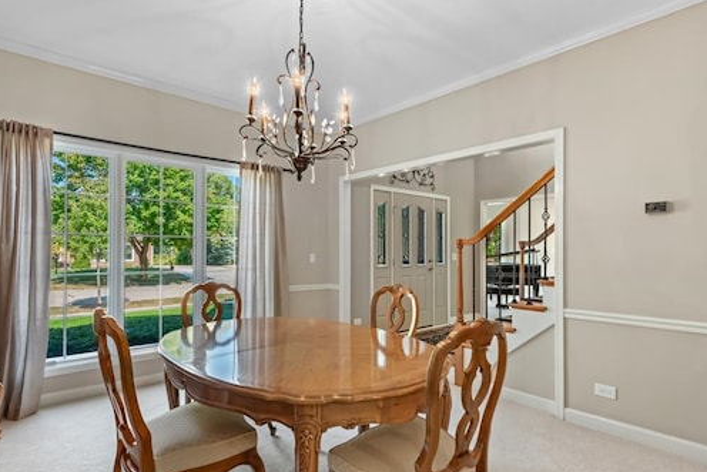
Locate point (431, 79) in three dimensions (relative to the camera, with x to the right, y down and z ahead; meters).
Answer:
(0.69, -1.39, 3.77)

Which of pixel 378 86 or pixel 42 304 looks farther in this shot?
pixel 378 86

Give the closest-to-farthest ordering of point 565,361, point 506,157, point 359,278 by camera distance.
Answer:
point 565,361, point 359,278, point 506,157

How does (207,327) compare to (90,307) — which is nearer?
(207,327)

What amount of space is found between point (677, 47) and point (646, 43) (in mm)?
188

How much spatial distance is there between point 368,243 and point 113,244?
121 inches

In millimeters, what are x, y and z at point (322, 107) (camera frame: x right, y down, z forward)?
(-316, -1324, 4403)

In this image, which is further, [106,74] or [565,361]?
[106,74]

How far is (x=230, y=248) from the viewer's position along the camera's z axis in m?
4.38

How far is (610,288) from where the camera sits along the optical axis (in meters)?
2.85

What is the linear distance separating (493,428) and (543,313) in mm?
1016

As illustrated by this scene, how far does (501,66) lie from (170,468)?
3528mm

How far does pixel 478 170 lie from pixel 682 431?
5.70 metres

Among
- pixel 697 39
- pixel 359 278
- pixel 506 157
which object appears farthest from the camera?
pixel 506 157

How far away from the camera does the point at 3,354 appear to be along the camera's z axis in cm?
299

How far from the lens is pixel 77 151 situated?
11.7ft

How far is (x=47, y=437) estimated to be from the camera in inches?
106

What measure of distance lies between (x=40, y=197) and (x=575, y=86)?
4078mm

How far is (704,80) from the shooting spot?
98.7 inches

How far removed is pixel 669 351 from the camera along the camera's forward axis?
8.42 ft

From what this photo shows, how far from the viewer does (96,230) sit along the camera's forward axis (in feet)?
11.9

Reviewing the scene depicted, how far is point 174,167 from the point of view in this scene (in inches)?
161

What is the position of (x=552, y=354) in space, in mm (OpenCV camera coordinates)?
(1562, 932, 3211)
